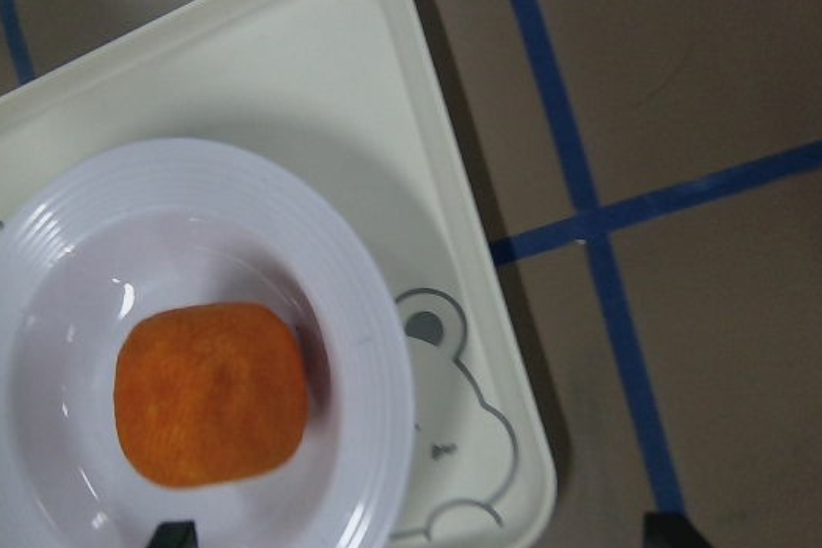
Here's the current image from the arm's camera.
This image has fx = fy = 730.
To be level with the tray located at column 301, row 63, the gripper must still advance 0.178m.
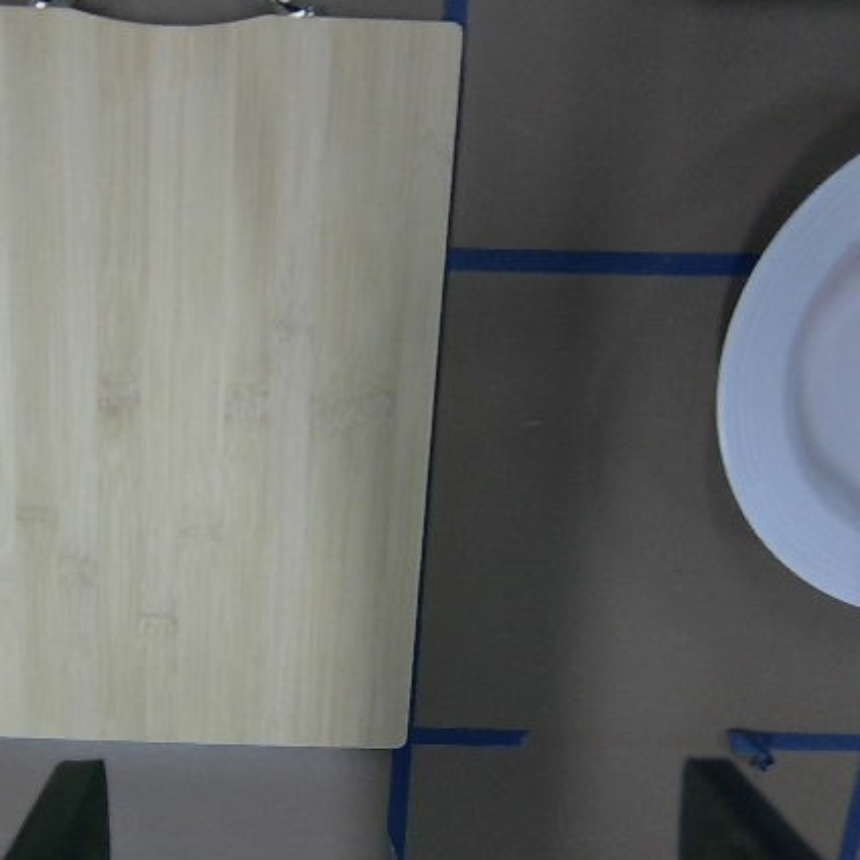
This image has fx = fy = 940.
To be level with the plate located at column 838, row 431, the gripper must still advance 0.275m.
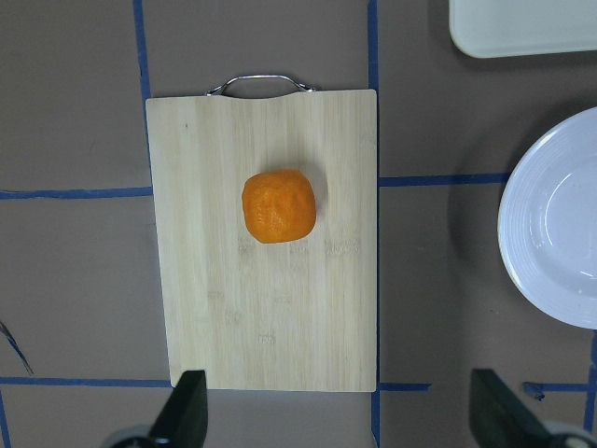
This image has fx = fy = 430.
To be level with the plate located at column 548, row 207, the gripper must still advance 0.288m.
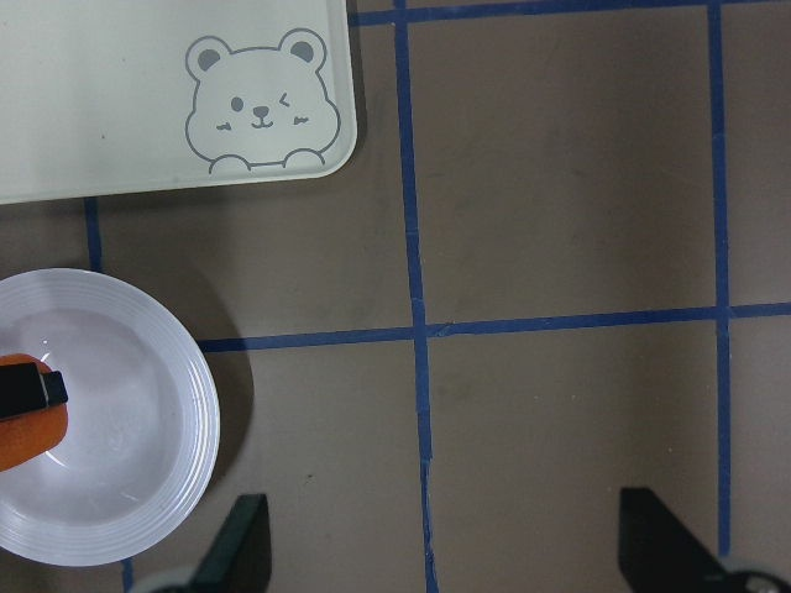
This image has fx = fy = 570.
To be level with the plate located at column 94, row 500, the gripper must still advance 0.271m.
